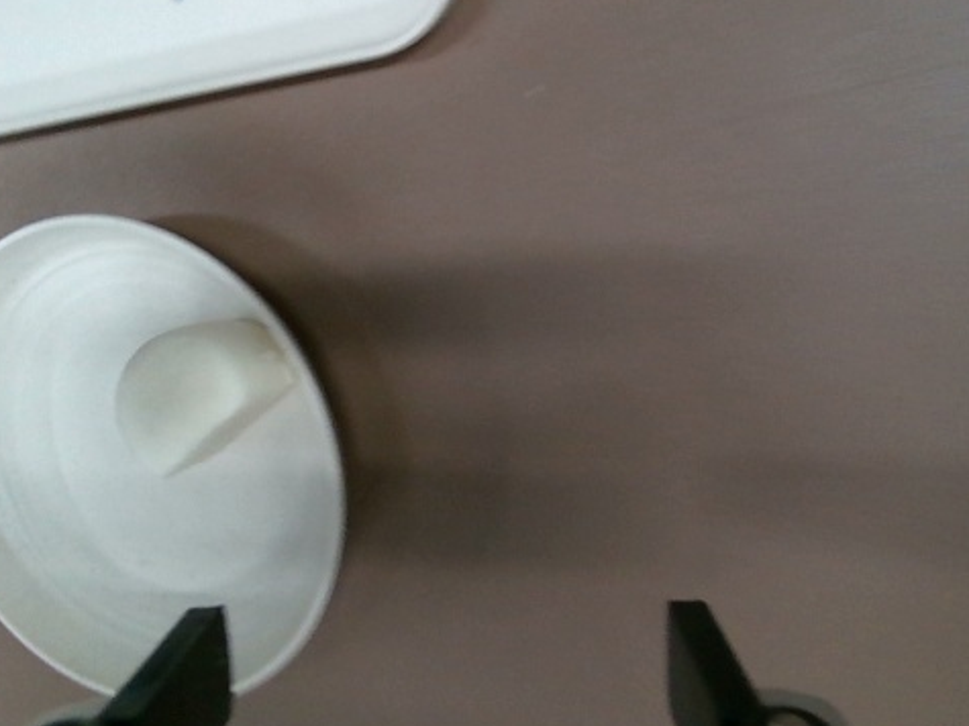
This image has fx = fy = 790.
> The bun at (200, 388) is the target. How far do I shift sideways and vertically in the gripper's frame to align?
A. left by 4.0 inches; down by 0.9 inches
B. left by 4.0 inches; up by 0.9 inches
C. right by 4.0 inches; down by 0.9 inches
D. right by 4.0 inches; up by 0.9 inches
B
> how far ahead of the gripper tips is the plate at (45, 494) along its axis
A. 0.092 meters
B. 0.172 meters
B
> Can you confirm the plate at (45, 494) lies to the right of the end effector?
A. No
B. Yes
A
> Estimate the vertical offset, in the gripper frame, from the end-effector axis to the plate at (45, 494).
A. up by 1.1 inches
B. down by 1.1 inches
B
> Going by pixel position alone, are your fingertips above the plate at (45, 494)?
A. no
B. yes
A
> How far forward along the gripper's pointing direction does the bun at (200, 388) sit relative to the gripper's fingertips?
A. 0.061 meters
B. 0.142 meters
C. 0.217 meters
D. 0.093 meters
B
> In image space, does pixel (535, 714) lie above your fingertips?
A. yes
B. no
B
